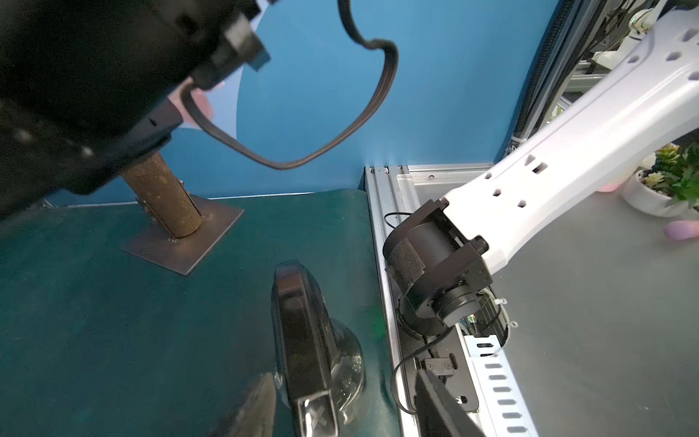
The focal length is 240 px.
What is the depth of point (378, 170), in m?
0.471
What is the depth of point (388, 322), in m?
0.292
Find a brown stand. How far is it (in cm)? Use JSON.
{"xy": [193, 220], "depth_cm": 38.7}
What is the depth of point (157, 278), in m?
0.344
